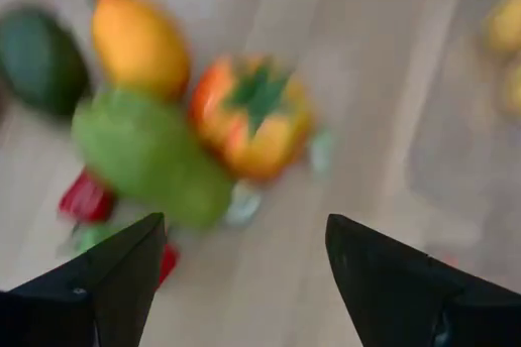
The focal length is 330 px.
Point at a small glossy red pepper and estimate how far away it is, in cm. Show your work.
Position in the image: (87, 203)
Edges: (69, 189), (107, 218)
Size in the image = √((107 − 69)² + (218 − 189)²) = 48 px
Actual size ≈ 3.0 cm
Distance = focal length × actual size / size in the image = 330 × 3.0 / 48 = 20.6 cm
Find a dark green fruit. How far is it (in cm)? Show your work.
Position in the image: (41, 71)
Edges: (10, 89), (70, 32)
Size in the image = √((70 − 10)² + (89 − 32)²) = 83 px
Actual size ≈ 5.0 cm
Distance = focal length × actual size / size in the image = 330 × 5.0 / 83 = 19.9 cm
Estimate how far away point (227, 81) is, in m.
0.192
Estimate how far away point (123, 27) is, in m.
0.195
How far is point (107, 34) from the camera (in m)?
0.197
